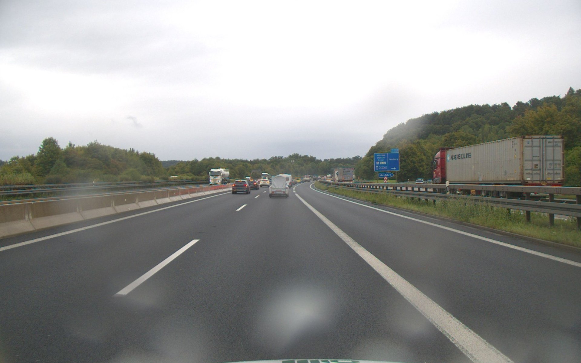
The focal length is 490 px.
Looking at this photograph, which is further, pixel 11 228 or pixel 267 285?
pixel 11 228

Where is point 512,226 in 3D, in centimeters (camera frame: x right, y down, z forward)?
(660, 138, 1486)

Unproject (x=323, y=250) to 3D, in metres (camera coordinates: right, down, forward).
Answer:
(0.61, 1.51, 10.80)

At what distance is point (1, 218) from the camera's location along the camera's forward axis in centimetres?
1250

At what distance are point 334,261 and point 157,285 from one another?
11.6ft

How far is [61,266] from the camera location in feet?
28.8

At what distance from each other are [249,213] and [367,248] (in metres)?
12.0

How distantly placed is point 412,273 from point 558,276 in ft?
7.81

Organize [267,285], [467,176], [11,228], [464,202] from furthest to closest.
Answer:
1. [467,176]
2. [464,202]
3. [11,228]
4. [267,285]

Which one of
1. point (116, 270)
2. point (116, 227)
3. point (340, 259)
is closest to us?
point (116, 270)

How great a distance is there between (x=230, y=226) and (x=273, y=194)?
2651 cm

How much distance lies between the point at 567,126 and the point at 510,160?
1921 cm

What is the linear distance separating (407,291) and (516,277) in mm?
2272

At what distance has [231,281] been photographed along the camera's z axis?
7553mm

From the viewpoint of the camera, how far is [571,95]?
149ft

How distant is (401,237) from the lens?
13252mm

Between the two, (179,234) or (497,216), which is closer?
(179,234)

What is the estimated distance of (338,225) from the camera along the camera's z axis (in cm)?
1671

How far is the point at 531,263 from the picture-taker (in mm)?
9464

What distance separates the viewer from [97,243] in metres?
11.6

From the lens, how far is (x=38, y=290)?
6.69 m

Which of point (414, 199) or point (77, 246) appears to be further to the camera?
point (414, 199)

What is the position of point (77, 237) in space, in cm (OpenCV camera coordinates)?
(-579, 148, 1299)
